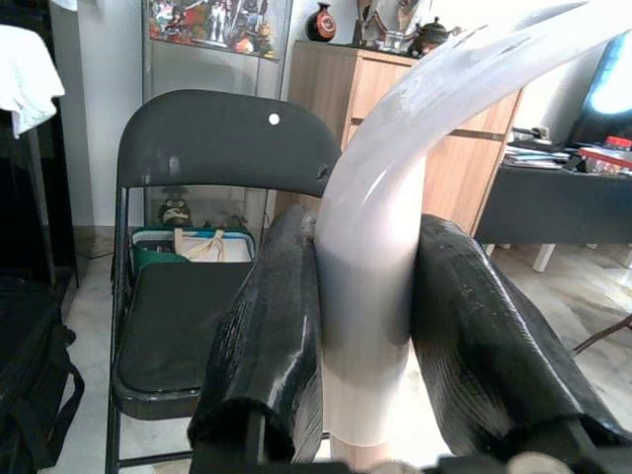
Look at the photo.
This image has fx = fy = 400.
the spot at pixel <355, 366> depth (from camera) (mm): 85
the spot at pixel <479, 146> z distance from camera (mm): 1216
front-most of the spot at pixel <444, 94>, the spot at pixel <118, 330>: spot at pixel <444, 94>
